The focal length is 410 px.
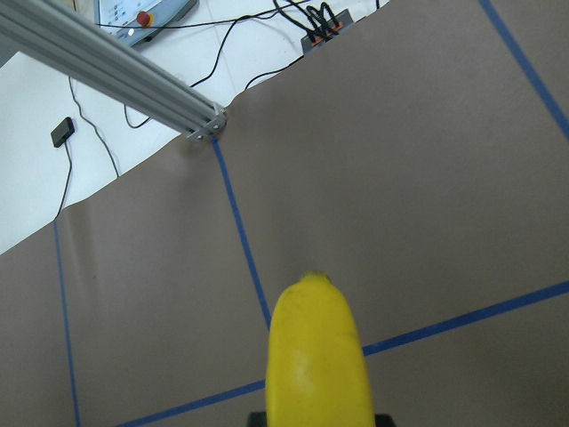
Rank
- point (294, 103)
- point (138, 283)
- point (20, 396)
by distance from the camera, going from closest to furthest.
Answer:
point (294, 103) → point (138, 283) → point (20, 396)

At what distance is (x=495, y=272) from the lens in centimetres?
41.9

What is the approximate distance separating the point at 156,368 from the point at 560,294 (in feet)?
1.724

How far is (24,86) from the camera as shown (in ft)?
3.796

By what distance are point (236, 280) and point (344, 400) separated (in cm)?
45.0

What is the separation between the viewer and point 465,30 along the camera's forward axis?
0.481 m

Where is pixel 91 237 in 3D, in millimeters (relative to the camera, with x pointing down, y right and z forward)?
(45, -347, 736)

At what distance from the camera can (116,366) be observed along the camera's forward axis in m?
0.647

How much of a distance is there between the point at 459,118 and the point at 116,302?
576 millimetres

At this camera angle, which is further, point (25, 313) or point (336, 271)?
point (25, 313)

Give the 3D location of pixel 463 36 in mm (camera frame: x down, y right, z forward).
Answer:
(-207, 210, 481)

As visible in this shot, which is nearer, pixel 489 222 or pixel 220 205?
pixel 489 222

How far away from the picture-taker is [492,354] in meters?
0.407

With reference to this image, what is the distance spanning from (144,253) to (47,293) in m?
0.255

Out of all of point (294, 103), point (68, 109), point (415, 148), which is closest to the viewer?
point (415, 148)

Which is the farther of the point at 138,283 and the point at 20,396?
the point at 20,396

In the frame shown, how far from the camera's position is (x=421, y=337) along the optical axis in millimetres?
441

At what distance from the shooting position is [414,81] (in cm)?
49.9

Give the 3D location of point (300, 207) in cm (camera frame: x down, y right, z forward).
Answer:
(-0.6, 2.1, 54.2)

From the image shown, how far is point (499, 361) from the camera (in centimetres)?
40.3

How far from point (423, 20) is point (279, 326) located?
0.484 m

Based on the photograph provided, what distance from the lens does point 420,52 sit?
50.2cm
